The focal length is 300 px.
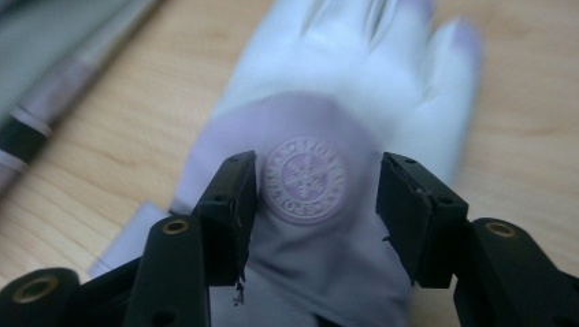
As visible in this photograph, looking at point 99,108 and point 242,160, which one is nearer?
point 242,160

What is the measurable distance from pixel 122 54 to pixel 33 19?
0.140 feet

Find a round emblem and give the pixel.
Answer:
(305,179)

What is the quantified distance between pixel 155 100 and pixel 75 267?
9.1 centimetres

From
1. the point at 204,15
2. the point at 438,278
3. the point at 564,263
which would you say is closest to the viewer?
the point at 438,278

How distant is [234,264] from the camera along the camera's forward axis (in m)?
0.074

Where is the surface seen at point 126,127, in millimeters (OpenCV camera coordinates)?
(-88, -19, 159)

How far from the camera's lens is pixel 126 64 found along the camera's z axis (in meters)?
0.178

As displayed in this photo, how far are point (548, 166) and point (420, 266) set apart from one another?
0.109m

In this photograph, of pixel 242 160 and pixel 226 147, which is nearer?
pixel 242 160

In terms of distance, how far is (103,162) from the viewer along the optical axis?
0.152m

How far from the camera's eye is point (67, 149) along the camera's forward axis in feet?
0.512

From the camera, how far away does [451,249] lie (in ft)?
0.239

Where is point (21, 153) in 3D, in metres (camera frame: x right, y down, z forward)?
(-0.130, -0.005, 0.142)

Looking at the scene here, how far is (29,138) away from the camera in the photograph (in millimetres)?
144

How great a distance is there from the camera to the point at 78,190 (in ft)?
0.478

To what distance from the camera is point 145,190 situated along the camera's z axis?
14.3 centimetres

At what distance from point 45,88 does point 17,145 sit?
0.031m
